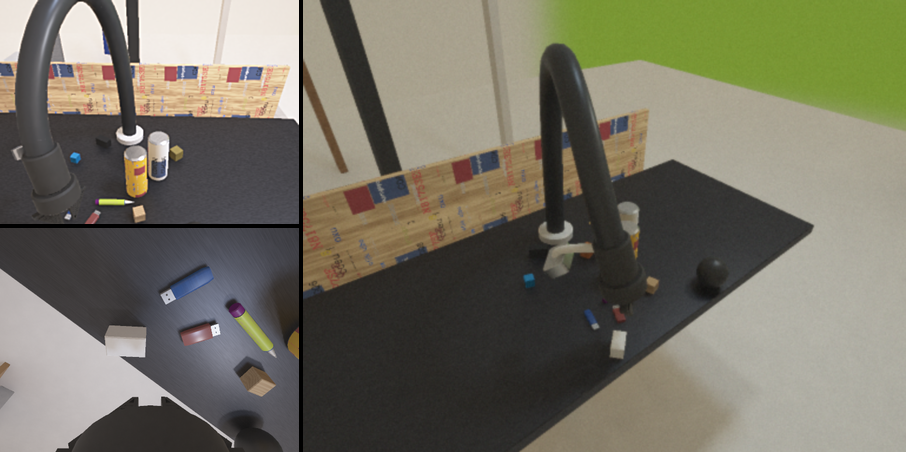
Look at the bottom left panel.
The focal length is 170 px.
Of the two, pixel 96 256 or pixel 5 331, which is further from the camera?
pixel 5 331

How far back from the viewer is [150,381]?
1370 millimetres

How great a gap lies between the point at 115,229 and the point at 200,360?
173mm

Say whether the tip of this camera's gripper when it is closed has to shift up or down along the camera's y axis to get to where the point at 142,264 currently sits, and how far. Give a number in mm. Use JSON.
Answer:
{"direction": "up", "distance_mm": 124}

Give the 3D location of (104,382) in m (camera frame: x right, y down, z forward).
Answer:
(-0.359, 0.340, 1.374)

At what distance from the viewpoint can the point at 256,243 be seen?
152 mm

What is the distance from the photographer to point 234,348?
0.213m

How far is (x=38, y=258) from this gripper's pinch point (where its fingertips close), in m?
0.166

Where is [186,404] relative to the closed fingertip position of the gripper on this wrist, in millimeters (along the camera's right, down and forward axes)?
(57, 48, 125)

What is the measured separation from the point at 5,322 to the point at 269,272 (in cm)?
139.2

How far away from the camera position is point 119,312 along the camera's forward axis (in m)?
0.188

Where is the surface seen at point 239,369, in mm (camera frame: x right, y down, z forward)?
(121, 40, 231)

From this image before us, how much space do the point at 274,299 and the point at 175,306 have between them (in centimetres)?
10.4

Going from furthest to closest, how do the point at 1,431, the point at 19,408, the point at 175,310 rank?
the point at 1,431 → the point at 19,408 → the point at 175,310

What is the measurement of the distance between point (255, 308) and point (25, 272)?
23.8 cm

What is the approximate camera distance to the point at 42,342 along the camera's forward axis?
3.848 ft

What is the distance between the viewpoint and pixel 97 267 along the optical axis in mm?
163

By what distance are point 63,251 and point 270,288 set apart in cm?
20.4

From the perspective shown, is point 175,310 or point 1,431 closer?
point 175,310

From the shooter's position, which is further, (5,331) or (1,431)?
(1,431)

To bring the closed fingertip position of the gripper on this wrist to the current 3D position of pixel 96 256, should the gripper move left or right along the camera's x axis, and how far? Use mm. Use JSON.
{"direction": "left", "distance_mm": 50}

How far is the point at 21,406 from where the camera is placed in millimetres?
1539

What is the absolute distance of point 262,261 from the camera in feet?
0.526

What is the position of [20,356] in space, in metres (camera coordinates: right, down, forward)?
(-0.936, 0.120, 1.237)

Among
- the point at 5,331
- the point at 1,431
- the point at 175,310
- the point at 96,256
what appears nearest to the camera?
the point at 96,256

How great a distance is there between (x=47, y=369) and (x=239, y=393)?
1387 millimetres

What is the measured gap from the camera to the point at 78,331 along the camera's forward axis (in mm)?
1124
